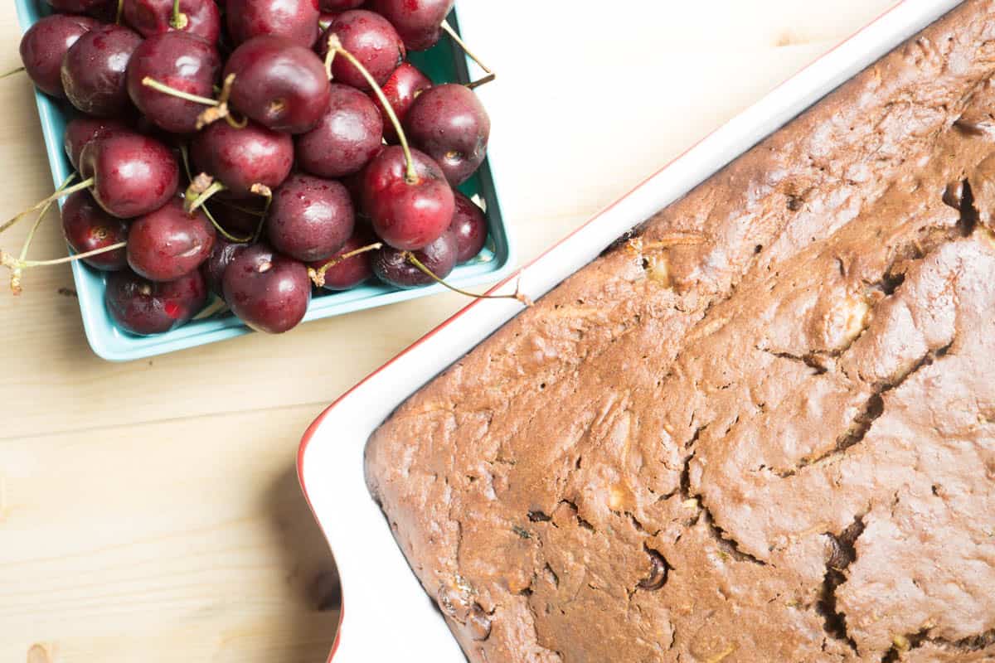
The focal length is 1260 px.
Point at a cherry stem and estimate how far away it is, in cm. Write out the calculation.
Pixel: (380, 94)
Opposite edges: (330, 35), (416, 180)
Span in pixels = √((416 - 330)² + (180 - 35)²) = 169 px
Physical span ≈ 4.0 cm
Depth = focal length · physical span / span in pixels = 1260 · 4.0 / 169 = 29.8 cm
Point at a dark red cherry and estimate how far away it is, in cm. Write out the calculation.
Pixel: (279, 84)
Opposite edges: (232, 53), (322, 114)
Span in pixels = √((322 - 232)² + (114 - 53)²) = 109 px
Physical span ≈ 2.6 cm
Depth = focal length · physical span / span in pixels = 1260 · 2.6 / 109 = 30.1 cm
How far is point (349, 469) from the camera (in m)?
0.36
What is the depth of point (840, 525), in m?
0.32
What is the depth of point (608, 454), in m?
0.33
